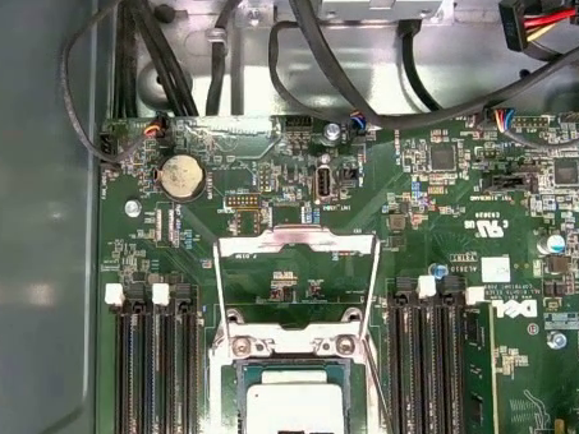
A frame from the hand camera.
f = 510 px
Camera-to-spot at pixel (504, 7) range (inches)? approx. 8.3 inches
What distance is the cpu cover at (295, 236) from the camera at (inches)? approx. 9.2 inches
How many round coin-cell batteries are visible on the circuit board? One coin-cell battery.
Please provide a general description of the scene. The image shows a green computer motherboard installed inside a metal chassis, viewed from above. A processor socket with a metal frame and raised levers occupies the lower middle, with dark memory slots on either side. Black cables run across the upper part of the scene.
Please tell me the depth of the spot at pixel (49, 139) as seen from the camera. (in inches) approx. 7.5 inches
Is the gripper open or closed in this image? No gripper is visible in the image, so its state cannot be determined.
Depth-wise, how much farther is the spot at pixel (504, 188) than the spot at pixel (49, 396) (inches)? approx. 2.1 inches
